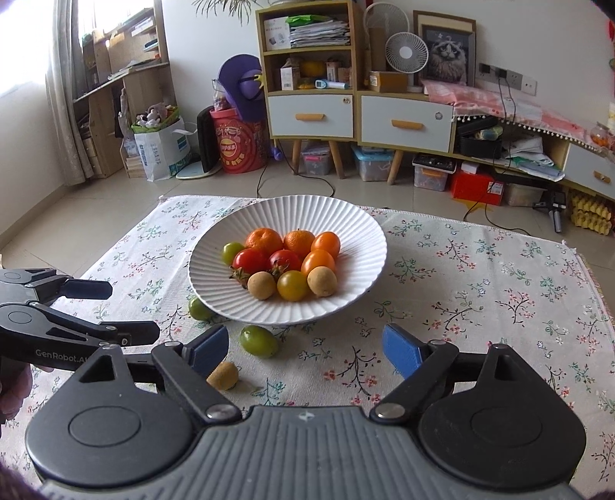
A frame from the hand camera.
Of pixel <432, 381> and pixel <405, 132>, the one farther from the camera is pixel <405, 132>.
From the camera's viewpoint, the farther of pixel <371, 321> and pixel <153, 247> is pixel <153, 247>.
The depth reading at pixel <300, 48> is 884 mm.
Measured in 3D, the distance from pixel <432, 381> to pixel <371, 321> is 200 mm.
